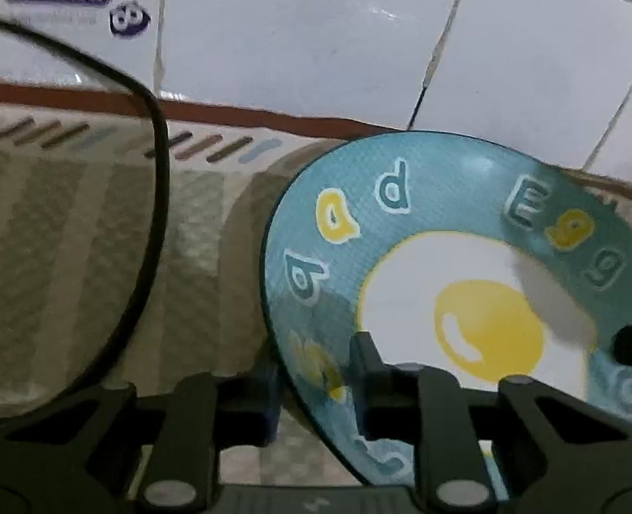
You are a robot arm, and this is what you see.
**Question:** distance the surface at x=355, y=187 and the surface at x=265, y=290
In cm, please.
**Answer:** ~8.2 centimetres.

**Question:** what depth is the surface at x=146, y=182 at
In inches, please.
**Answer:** ~8.4 inches.

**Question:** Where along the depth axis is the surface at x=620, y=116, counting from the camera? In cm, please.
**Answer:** ~29.6 centimetres.

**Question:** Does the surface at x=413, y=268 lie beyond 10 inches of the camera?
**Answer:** Nope.

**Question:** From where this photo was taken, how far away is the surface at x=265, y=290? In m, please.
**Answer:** ~0.154 metres.

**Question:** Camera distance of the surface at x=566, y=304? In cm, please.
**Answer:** ~21.8 centimetres.

